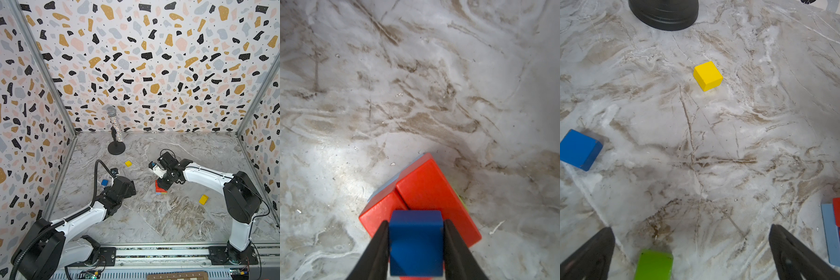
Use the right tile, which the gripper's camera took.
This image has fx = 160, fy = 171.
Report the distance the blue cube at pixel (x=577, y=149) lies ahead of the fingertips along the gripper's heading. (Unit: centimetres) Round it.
8 centimetres
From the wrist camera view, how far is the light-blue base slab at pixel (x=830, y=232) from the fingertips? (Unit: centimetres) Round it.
18 centimetres
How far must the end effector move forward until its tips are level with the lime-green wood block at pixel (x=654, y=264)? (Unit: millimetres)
18 millimetres
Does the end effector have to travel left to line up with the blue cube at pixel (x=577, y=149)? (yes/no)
yes
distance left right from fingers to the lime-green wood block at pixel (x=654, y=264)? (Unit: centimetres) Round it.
3 centimetres left
